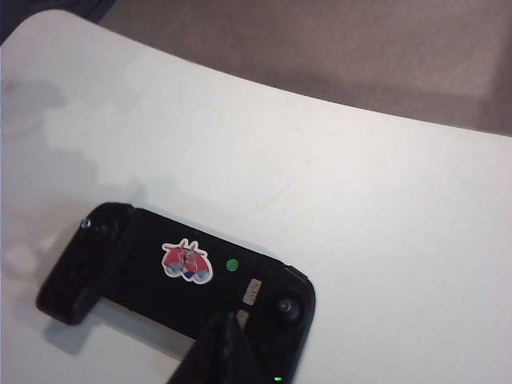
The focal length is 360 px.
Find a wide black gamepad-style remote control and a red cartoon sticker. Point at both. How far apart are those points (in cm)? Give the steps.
Wide black gamepad-style remote control: at (174, 274), depth ≈ 29.8 cm
Red cartoon sticker: at (186, 260), depth ≈ 30.2 cm
Difference in the image plane ≈ 1.3 cm
Depth difference = 30.2 - 29.8 = 0.4 cm
Distance = √(difference in the image plane² + depth difference²) = √(1.3² + 0.4²) = 1.4 cm
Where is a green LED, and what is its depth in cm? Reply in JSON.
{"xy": [232, 264], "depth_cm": 29.8}
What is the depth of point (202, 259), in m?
0.302
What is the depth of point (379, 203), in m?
0.332
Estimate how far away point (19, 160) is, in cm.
39.3
